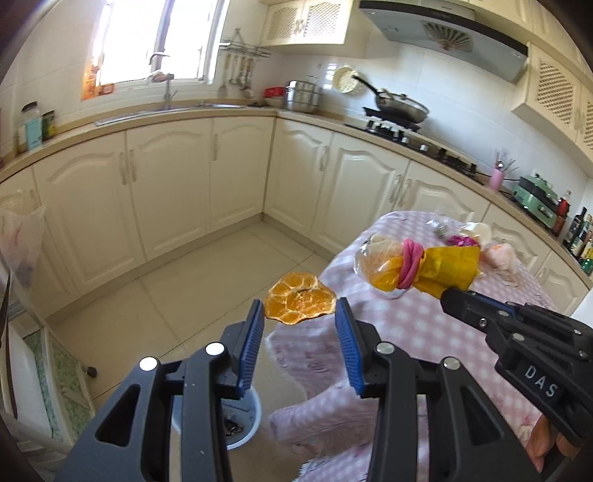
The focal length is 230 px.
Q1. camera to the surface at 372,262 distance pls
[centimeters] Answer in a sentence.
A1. The surface at 372,262 is at a depth of 14.7 cm.

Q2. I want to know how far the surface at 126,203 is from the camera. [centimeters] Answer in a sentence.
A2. The estimated depth of the surface at 126,203 from the camera is 77.2 cm.

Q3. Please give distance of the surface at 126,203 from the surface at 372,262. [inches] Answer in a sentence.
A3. The surface at 126,203 and the surface at 372,262 sit about 40.8 in from each other.

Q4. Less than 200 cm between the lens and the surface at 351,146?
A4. Yes.

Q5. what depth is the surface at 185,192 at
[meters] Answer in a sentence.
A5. The surface at 185,192 is at a depth of 1.015 m.

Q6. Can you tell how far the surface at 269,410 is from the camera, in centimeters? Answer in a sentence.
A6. In this image, the depth of the surface at 269,410 is roughly 66.6 cm.

